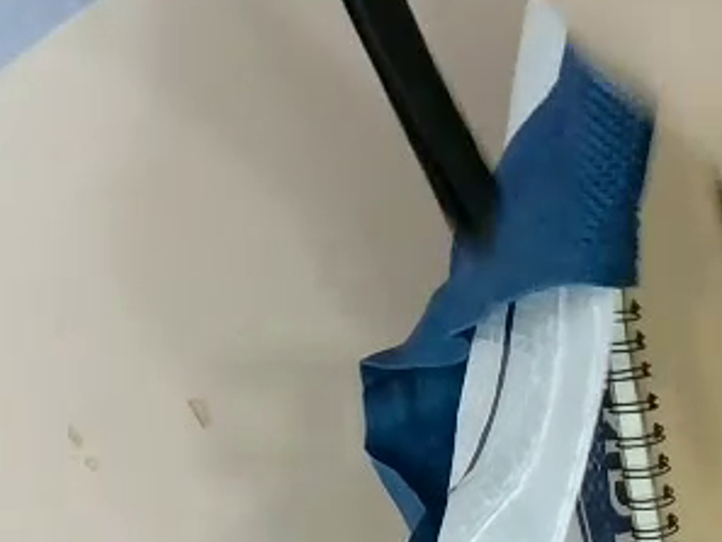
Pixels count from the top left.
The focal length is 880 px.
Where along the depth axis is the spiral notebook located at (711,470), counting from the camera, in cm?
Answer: 24.3 centimetres from the camera.
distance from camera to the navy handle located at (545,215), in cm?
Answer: I'd say 11.8 centimetres.
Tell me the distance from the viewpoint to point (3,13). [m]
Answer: Maybe 1.456 metres.
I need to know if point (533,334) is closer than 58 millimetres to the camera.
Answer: No
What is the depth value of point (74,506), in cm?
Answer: It's 36.4 centimetres away.
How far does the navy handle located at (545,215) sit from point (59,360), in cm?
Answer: approx 30.3 centimetres
